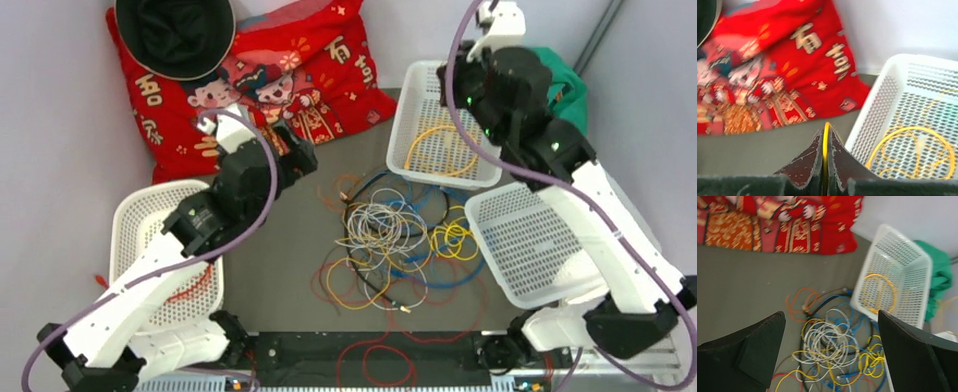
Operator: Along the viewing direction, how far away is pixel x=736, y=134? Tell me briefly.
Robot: Depth: 68.6 cm.
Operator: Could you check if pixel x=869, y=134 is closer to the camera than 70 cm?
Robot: Yes
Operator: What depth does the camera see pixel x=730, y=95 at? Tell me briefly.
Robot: Approximately 58.6 cm.
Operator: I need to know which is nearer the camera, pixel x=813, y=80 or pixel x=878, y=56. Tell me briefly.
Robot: Pixel x=813, y=80 is nearer.
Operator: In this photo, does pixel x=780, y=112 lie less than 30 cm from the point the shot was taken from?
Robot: No
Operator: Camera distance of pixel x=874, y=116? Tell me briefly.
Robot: Approximately 53.4 cm.
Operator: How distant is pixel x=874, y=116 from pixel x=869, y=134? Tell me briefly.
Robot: ~4.5 cm
